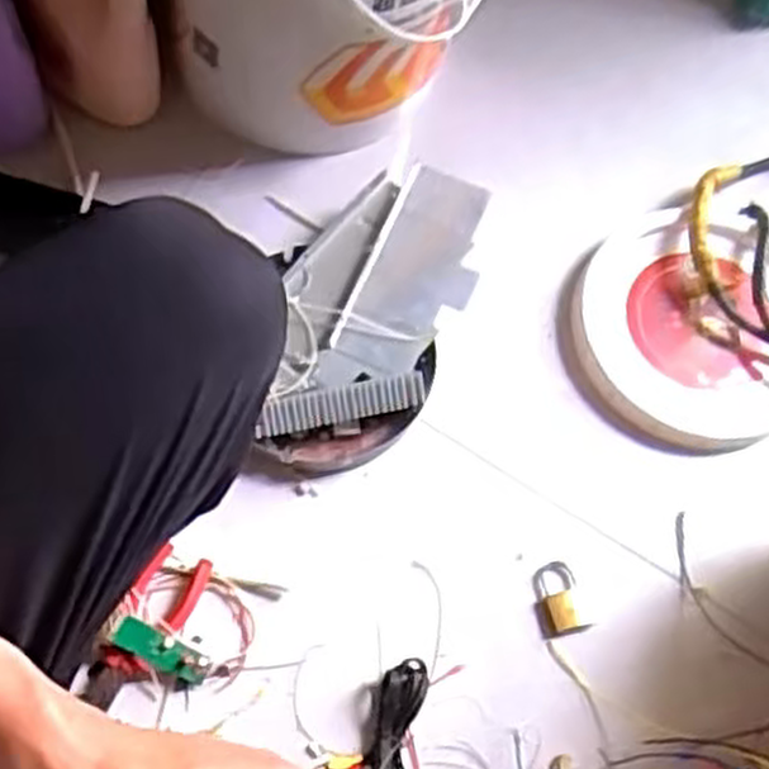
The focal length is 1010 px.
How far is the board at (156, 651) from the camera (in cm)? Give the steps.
Endpoints: (111, 628), (206, 676)
True size ≈ 8.4 cm
Size in the image = √((206 - 111)² + (676 - 628)²) = 106 px
Distance from the camera = focal length · true size / size in the image = 1010 · 8.4 / 106 = 80.0 cm
